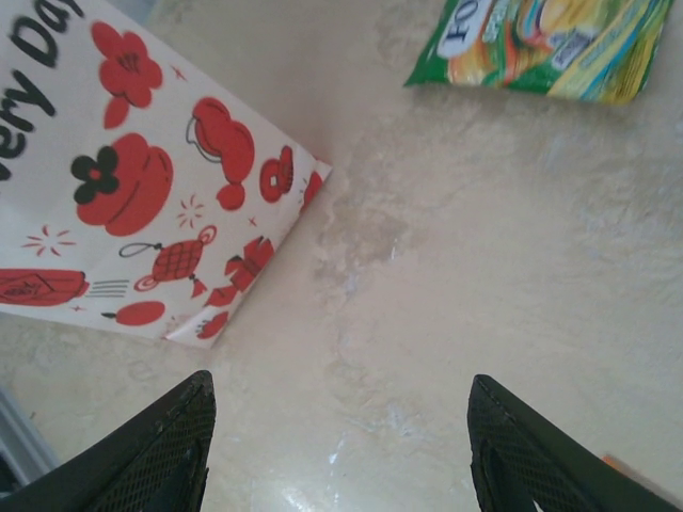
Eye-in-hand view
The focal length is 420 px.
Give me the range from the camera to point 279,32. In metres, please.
It's roughly 0.490 metres from the lens.
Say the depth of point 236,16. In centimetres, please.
54.4 centimetres, roughly.
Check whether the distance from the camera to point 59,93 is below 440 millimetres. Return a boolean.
true
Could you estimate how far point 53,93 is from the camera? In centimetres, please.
Around 18.0 centimetres.
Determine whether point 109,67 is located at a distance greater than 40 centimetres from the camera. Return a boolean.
false
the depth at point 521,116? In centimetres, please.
31.5 centimetres.
